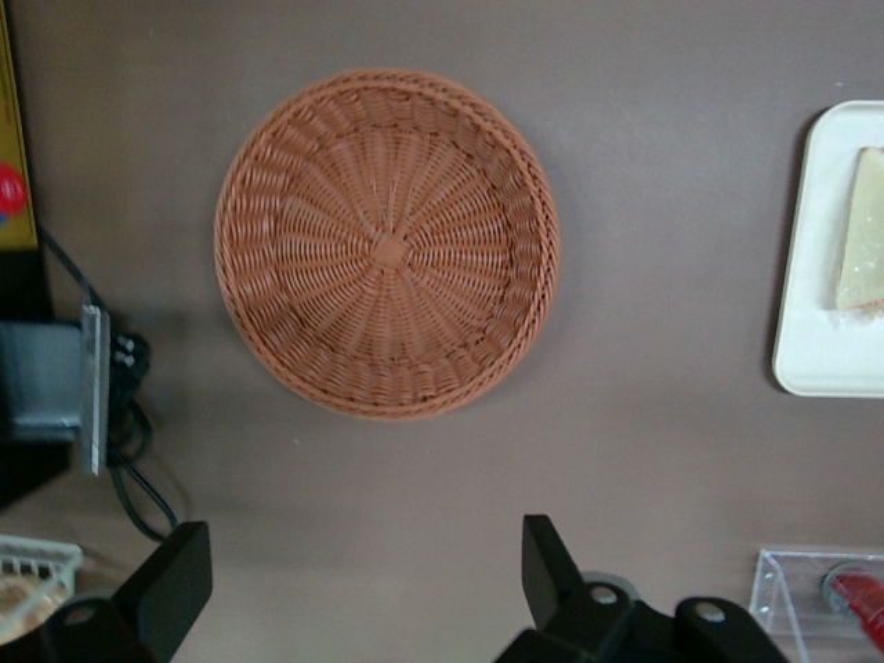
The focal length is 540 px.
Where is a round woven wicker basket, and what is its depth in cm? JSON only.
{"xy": [388, 231], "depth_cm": 48.8}
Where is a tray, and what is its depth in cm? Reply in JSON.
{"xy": [826, 351], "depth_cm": 50.9}
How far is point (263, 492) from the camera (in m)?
0.56
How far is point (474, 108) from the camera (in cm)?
42.3
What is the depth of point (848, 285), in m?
0.49
